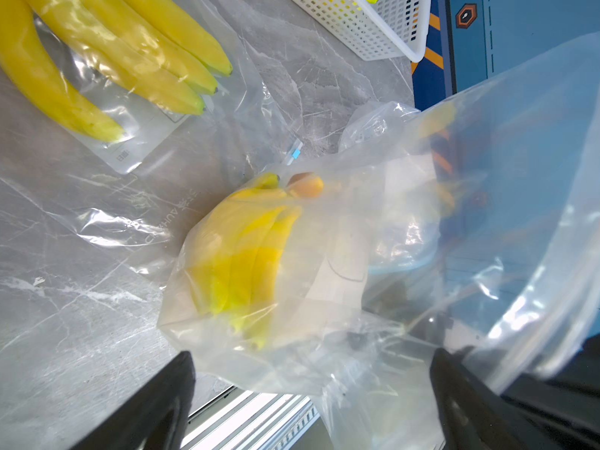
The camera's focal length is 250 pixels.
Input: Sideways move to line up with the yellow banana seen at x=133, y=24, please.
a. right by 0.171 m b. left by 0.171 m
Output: b
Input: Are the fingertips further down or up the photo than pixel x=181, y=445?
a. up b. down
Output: a
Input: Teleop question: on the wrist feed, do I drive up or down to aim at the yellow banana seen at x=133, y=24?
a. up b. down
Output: a
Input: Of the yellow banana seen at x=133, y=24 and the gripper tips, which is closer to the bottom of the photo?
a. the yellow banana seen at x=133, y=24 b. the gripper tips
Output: b
